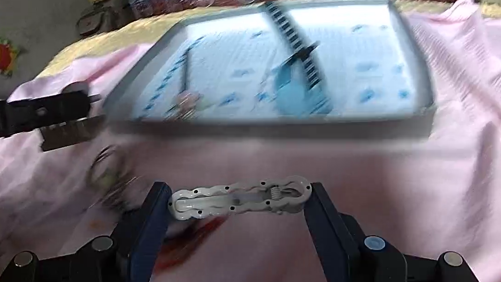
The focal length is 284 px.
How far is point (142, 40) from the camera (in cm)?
51.5
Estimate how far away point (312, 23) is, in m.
0.390
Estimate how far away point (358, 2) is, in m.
0.364
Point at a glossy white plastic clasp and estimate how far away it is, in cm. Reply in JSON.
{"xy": [240, 202], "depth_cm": 10.9}
